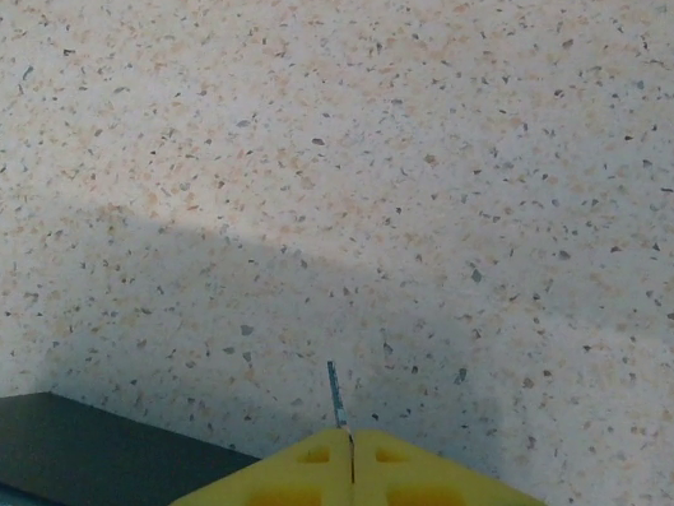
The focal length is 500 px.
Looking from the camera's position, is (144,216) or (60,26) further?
(60,26)

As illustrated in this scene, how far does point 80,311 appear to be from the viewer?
0.180 meters

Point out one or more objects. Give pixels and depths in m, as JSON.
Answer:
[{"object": "key", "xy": [338, 400], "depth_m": 0.158}]

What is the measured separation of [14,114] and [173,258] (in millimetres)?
93

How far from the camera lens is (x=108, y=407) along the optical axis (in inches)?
6.75

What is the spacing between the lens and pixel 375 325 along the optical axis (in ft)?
0.533

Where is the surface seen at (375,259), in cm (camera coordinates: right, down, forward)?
(1.3, 0.2, 16.7)

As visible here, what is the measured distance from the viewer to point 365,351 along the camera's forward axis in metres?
0.162

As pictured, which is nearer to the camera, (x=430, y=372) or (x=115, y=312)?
(x=430, y=372)

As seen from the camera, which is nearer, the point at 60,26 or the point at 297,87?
the point at 297,87

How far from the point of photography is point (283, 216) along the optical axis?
0.573ft

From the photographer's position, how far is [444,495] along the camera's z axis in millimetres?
70

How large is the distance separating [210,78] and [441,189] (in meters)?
0.096

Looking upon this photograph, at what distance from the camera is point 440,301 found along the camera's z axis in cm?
16.1

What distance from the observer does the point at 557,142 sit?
0.165m

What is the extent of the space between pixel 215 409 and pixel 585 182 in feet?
0.468

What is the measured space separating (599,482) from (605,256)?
0.068m

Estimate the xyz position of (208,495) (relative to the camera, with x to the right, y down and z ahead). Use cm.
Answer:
(-1.8, 3.3, 6.8)
